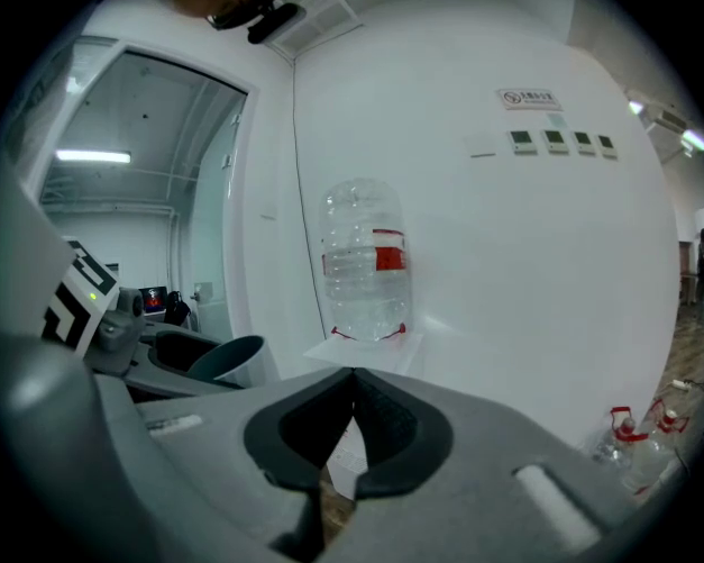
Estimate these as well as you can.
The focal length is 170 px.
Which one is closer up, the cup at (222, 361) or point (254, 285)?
the cup at (222, 361)
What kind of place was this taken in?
Indoors, in a white-walled room beside a doorway
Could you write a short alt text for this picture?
A wide-angle view past a grey and black gripper in a white-walled indoor space.
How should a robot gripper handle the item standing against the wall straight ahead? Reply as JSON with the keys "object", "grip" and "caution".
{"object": "large clear plastic bottle", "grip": "close gently and keep it upright", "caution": "squeezing too hard could dent the thin plastic"}
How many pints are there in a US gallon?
Eight pints
